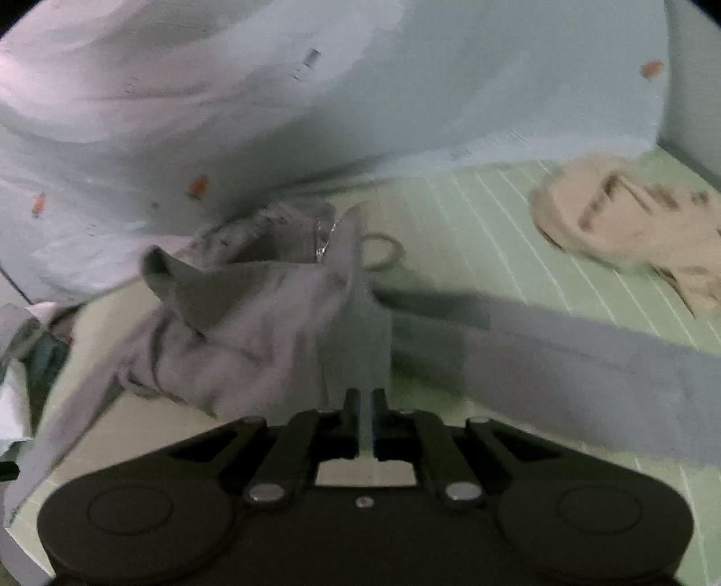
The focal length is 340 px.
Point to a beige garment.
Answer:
[631,226]

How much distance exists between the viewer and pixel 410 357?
10.65 inches

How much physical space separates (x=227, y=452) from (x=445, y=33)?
19.98 inches

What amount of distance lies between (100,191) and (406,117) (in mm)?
574

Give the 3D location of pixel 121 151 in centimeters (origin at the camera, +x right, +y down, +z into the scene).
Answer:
(-42.2, -27.3, 40.5)

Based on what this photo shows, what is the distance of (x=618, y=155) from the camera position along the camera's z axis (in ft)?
1.401

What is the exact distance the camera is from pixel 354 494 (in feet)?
0.179

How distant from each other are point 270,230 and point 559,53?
522 millimetres

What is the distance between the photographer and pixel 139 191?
48.0 centimetres

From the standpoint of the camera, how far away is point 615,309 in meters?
0.250

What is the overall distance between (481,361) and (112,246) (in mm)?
717

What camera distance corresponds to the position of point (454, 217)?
1.323 feet

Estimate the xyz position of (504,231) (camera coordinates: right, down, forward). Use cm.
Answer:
(16.0, -9.4, 36.3)

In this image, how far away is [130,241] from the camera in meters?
0.556

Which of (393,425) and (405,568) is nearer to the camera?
(405,568)

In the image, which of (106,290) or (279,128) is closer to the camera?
(279,128)

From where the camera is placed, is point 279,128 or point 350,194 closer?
point 279,128

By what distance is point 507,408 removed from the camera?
22.6cm
